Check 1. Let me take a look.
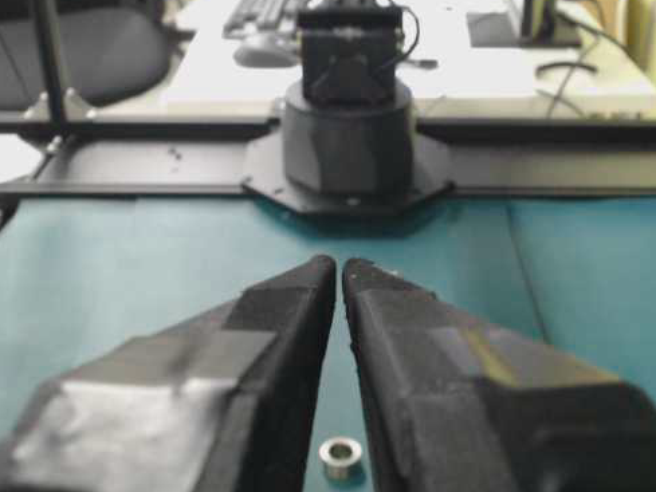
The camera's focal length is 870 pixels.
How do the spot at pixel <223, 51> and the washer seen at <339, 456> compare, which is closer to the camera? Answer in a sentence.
Looking at the spot at pixel <223, 51> and the washer seen at <339, 456>, the camera sits closer to the washer seen at <339, 456>.
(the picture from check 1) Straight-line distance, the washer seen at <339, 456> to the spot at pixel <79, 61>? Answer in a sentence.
The spot at pixel <79, 61> lies at a distance from the washer seen at <339, 456> of about 1.533 meters.
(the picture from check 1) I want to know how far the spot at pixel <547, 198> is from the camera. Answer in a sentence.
The camera depth at the spot at pixel <547, 198> is 0.803 meters.
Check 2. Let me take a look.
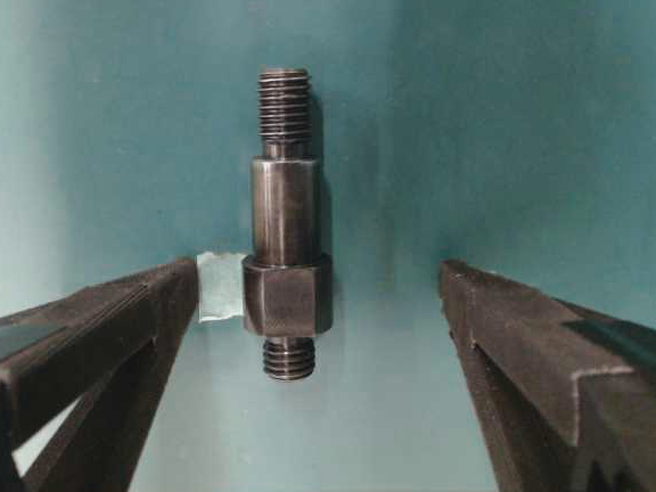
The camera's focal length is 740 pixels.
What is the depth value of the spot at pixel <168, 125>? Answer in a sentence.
Looking through the camera, the spot at pixel <168, 125> is about 0.159 meters away.
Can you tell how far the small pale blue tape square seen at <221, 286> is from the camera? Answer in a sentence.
The small pale blue tape square seen at <221, 286> has a depth from the camera of 0.170 meters.
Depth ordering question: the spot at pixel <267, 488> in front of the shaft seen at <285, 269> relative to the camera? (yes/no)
No.
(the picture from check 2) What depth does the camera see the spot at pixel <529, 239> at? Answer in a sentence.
Seen from the camera, the spot at pixel <529, 239> lies at a depth of 0.175 meters.
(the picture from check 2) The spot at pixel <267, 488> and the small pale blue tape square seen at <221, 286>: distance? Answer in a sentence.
Measured in 3D, the distance from the spot at pixel <267, 488> to the small pale blue tape square seen at <221, 286> is 0.055 meters.
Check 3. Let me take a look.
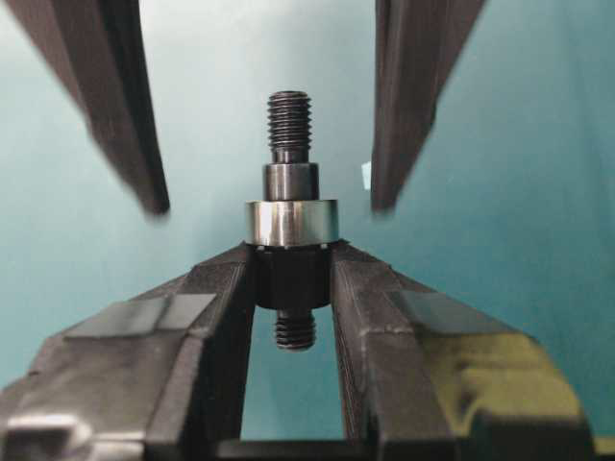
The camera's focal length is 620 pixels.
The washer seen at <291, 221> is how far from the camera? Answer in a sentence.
Looking through the camera, the washer seen at <291, 221> is about 0.145 meters away.
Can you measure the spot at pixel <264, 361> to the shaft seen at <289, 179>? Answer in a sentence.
The estimated distance from the shaft seen at <289, 179> to the spot at pixel <264, 361> is 0.090 meters.
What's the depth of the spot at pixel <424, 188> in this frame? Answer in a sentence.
The camera sees the spot at pixel <424, 188> at a depth of 0.228 meters.
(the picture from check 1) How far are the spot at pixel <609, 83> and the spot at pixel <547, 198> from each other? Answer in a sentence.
The actual distance between the spot at pixel <609, 83> and the spot at pixel <547, 198> is close to 0.364 meters.
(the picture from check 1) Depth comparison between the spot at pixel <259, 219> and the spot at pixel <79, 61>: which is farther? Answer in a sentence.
Of the spot at pixel <259, 219> and the spot at pixel <79, 61>, the camera is farther from the spot at pixel <79, 61>.
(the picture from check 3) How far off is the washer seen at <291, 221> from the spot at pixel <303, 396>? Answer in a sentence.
The real-world distance between the spot at pixel <303, 396> and the washer seen at <291, 221> is approximately 0.087 meters.
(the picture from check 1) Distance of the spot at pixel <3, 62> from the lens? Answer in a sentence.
From the lens, the spot at pixel <3, 62> is about 1.867 meters away.
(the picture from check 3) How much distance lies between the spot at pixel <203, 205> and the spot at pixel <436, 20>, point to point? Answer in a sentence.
The 3D distance between the spot at pixel <203, 205> and the spot at pixel <436, 20> comes to 0.160 meters.
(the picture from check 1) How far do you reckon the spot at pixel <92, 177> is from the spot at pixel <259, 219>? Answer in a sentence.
A string stretched from the spot at pixel <92, 177> to the spot at pixel <259, 219> would measure 0.189 meters.
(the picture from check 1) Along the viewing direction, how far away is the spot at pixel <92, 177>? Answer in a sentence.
Along the camera's viewing axis, the spot at pixel <92, 177> is 0.847 meters out.
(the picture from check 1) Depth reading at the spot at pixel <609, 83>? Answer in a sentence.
The distance from the camera to the spot at pixel <609, 83> is 1.093 meters.
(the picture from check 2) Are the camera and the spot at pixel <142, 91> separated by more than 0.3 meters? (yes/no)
No.
